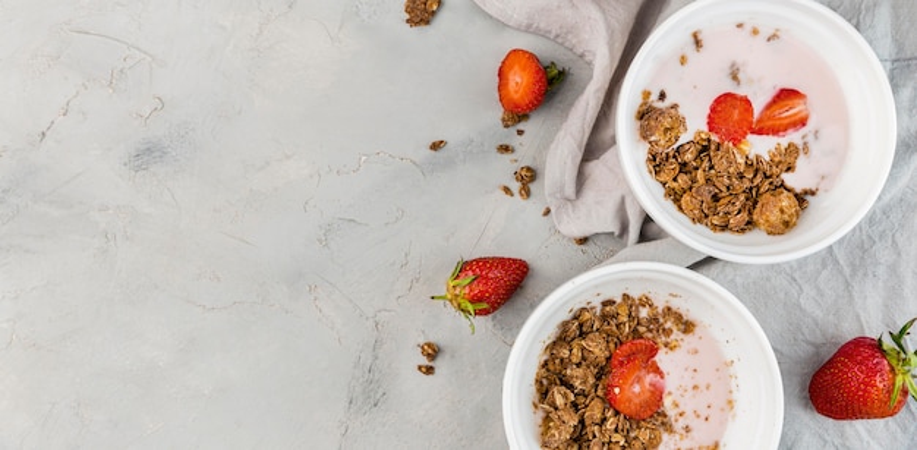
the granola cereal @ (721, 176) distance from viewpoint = 65.2 centimeters
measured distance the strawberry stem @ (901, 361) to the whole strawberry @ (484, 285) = 19.0 centimeters
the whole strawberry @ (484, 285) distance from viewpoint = 66.9 centimeters
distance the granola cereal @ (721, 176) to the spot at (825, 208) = 5.1 centimeters
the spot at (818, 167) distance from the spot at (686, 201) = 6.3 centimeters
